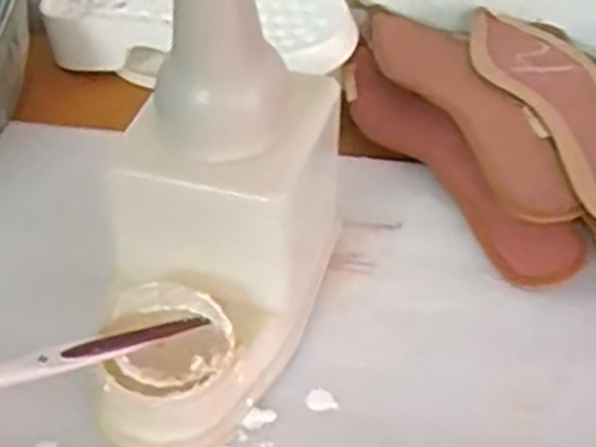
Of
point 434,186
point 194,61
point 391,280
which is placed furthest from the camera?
point 434,186

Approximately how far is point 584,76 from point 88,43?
373 millimetres

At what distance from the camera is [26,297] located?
0.50 m

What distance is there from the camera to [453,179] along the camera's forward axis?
1.836ft

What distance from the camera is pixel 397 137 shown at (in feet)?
1.96

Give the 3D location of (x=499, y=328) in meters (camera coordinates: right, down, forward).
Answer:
(0.112, 0.059, 0.474)

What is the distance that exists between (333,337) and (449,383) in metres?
0.07

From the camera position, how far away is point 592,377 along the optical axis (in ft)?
1.50

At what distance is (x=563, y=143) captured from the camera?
538 millimetres

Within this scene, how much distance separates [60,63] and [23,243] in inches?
7.97

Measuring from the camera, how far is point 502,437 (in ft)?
1.38

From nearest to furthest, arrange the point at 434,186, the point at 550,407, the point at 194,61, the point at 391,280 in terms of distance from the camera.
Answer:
the point at 194,61
the point at 550,407
the point at 391,280
the point at 434,186

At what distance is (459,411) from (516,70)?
0.892 feet

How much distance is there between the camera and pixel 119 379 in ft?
1.32

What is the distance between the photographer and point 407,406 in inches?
17.19

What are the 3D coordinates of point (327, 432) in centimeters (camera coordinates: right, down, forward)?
(1.5, 10.8, 42.7)

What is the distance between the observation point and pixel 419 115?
0.60 m

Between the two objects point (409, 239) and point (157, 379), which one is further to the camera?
point (409, 239)

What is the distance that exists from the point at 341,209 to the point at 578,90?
0.592ft

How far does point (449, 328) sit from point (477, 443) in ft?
0.25

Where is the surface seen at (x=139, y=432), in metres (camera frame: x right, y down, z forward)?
(-0.080, 0.106, 0.412)
